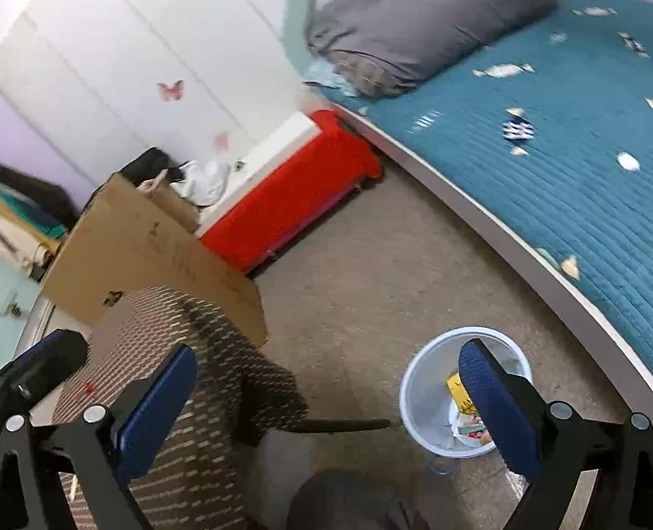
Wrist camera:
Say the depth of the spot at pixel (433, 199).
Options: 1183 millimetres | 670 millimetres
1183 millimetres
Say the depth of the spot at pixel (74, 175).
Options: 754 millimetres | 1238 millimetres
1238 millimetres
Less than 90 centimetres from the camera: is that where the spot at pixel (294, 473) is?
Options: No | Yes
Yes
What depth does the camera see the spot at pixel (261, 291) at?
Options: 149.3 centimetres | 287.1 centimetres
149.3 centimetres
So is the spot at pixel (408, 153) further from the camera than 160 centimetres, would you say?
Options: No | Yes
No
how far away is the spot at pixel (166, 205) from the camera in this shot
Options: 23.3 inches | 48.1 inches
48.1 inches
